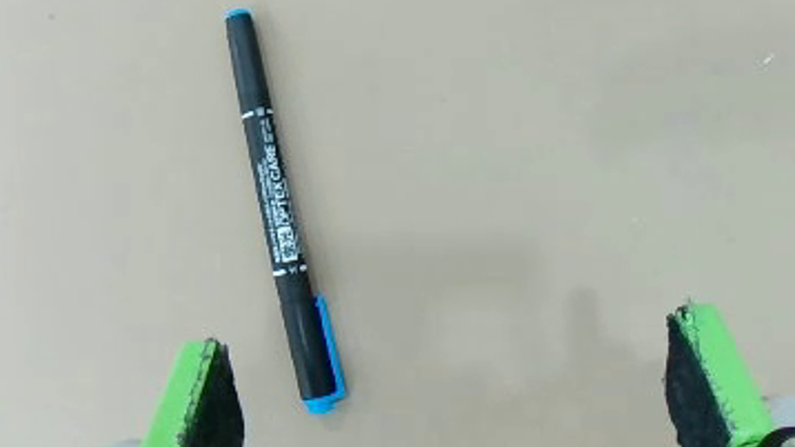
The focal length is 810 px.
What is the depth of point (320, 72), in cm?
26.0
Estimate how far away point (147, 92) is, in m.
0.27
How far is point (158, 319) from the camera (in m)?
0.26
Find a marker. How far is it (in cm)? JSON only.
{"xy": [305, 310], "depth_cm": 24.4}
